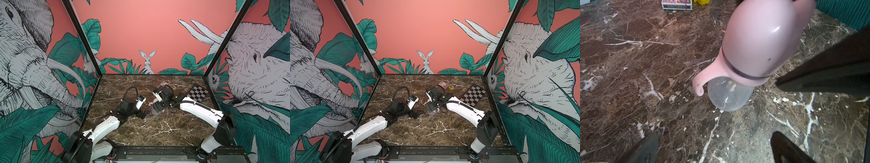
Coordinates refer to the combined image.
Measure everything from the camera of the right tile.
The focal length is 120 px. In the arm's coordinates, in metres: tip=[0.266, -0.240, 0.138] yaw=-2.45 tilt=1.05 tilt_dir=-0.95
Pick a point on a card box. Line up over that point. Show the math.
Card box: at (676, 3)
Spot straight below the gripper: (704, 145)
Gap right in the picture ≈ -0.094 m
Gap up in the picture ≈ 0.336 m
Picture right, in the arm's axes = (cos(yaw), sin(yaw)) = (cos(-2.45), sin(-2.45)) = (-0.770, -0.638)
Picture up, in the arm's axes = (-sin(yaw), cos(yaw)) = (0.638, -0.770)
Move = gap right * picture right + gap up * picture up = -0.094 * (-0.770, -0.638) + 0.336 * (0.638, -0.770) = (0.287, -0.199) m
Goal = tip + move = (0.266, -0.240) + (0.287, -0.199) = (0.553, -0.439) m
Length of the move = sqrt(0.287^2 + (-0.199)^2) = 0.349 m
Lined up already (within 0.02 m)? 0.349 >= 0.02, so no
